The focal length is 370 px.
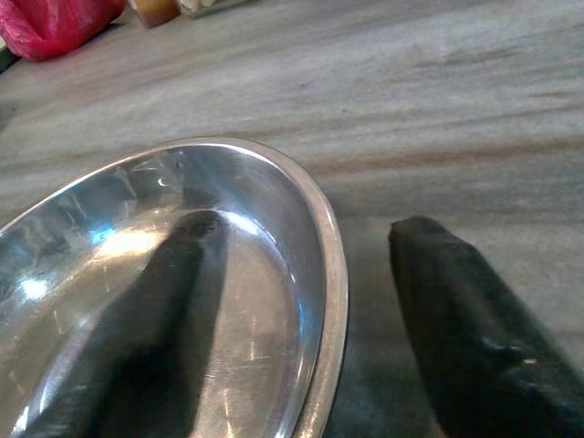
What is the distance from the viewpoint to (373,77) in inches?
6.85

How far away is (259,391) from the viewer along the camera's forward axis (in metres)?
0.100

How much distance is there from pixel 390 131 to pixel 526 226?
65 millimetres

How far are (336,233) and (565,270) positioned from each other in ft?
0.166

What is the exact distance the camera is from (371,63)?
0.183 m

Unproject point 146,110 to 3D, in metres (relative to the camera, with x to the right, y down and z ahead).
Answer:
(-0.095, -0.066, 0.238)

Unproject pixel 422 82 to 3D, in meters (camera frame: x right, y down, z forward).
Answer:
(0.055, -0.056, 0.158)

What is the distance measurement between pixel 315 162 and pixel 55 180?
16.3 cm

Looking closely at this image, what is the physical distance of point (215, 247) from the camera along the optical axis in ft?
0.321

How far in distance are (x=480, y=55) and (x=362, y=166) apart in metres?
0.077

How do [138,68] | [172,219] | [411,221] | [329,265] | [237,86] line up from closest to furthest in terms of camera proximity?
[329,265]
[411,221]
[172,219]
[237,86]
[138,68]

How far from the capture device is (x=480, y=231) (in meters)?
0.095

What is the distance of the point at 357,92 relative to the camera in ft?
0.557

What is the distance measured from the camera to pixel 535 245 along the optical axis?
0.088 meters

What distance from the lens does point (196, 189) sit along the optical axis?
162 millimetres

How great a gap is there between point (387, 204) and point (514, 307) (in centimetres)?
5.4

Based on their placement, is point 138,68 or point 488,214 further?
point 138,68

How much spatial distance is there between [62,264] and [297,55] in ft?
0.544

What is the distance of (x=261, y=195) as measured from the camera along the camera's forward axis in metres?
0.138

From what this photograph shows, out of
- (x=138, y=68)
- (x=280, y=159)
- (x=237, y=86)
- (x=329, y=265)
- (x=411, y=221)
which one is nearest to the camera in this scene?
(x=329, y=265)

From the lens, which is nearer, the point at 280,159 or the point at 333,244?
the point at 333,244

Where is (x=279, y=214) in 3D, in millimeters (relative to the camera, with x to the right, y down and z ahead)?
(-5, 0, 130)

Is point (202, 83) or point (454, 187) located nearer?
point (454, 187)
